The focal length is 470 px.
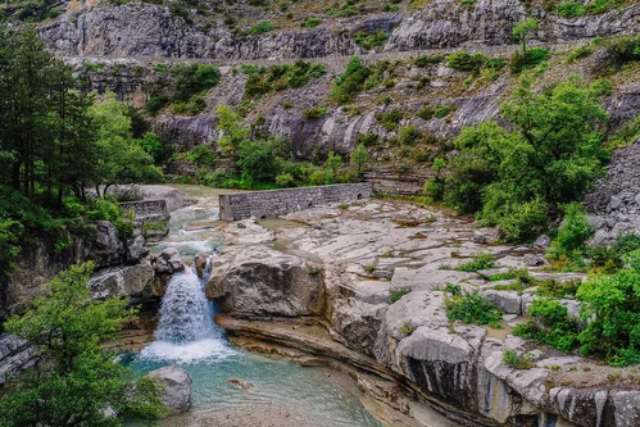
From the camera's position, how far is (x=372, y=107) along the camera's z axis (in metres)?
42.6

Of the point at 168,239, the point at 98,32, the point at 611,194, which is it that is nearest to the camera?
the point at 611,194

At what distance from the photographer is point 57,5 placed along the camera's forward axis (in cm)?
6915

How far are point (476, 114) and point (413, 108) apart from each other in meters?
5.88

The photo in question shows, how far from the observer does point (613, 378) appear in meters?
10.1

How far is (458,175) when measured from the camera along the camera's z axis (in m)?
28.8

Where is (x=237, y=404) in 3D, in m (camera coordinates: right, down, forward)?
(-2.60, 6.04, 14.73)

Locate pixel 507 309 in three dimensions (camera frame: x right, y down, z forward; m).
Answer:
(5.40, 2.78, 13.83)

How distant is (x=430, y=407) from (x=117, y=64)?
179 ft

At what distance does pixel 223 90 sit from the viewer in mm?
53405

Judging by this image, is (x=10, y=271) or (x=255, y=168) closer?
(x=10, y=271)

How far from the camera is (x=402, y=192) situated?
35.3m

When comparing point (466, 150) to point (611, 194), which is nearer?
point (611, 194)

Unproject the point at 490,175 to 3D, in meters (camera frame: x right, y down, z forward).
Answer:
(9.83, -2.21, 27.78)

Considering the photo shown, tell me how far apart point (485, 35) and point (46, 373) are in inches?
1932

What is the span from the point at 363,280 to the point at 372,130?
25.1m

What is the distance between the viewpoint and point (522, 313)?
44.6 feet

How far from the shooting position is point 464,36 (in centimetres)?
4910

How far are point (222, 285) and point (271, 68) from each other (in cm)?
3848

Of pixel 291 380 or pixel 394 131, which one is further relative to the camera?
pixel 394 131

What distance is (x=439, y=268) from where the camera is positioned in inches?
676

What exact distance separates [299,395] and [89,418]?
6.87 meters

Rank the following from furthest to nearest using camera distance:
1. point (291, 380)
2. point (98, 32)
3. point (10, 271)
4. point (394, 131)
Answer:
1. point (98, 32)
2. point (394, 131)
3. point (291, 380)
4. point (10, 271)
